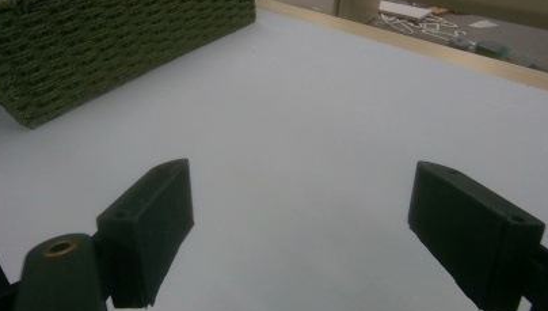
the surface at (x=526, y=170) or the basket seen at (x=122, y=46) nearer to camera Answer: The surface at (x=526, y=170)
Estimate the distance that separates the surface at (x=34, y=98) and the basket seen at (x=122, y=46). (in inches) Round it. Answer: 4 inches
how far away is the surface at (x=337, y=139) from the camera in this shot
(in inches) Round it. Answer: 12 inches
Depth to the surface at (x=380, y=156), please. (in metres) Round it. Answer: 0.28 metres
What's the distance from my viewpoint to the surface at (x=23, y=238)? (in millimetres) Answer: 230 millimetres
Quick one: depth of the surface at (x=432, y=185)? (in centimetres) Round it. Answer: 9 centimetres
